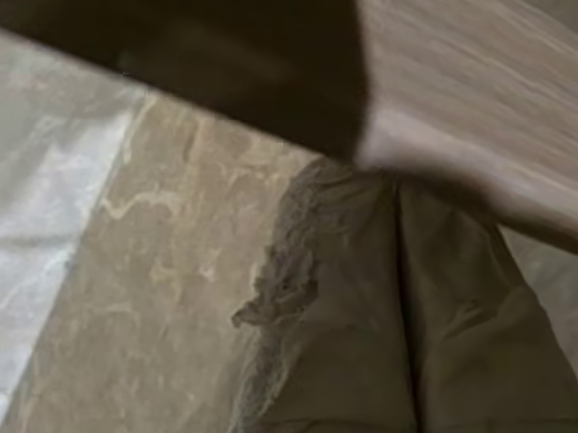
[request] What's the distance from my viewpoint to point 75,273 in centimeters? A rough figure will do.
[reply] 62
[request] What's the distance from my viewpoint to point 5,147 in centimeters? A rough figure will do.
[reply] 55
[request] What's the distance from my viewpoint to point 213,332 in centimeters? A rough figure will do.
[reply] 46
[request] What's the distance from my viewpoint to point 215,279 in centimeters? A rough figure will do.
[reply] 47
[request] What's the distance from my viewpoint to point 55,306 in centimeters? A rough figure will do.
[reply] 63
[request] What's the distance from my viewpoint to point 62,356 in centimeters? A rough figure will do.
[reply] 60
